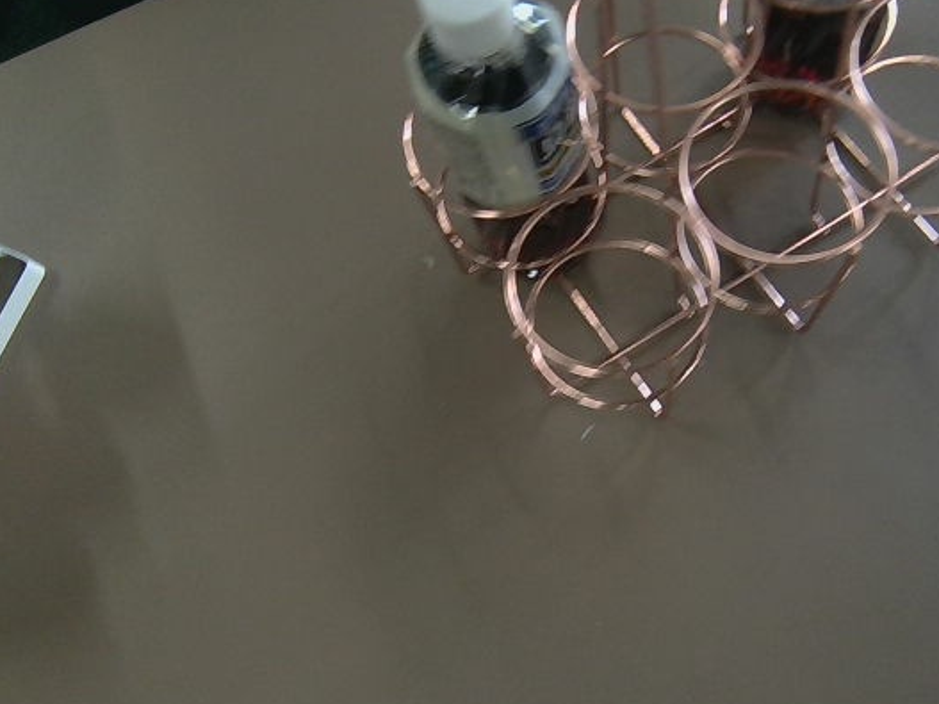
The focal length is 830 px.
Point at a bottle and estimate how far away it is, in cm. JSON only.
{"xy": [485, 63], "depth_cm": 32.9}
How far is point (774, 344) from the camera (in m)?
0.44
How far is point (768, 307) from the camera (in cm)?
44.4
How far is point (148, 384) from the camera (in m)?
0.48
